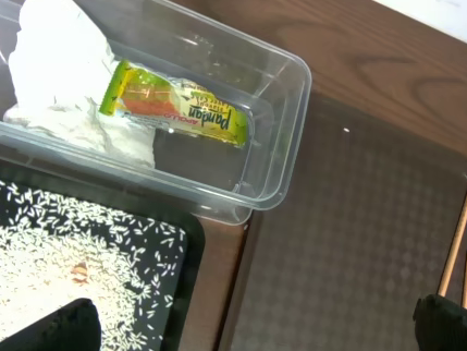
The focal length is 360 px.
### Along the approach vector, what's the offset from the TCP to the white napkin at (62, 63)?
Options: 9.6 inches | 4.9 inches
9.6 inches

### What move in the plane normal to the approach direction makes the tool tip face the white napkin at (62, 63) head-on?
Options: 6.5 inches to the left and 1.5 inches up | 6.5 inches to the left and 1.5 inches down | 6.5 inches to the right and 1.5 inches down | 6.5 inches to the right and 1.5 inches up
6.5 inches to the left and 1.5 inches up

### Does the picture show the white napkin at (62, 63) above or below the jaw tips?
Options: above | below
above

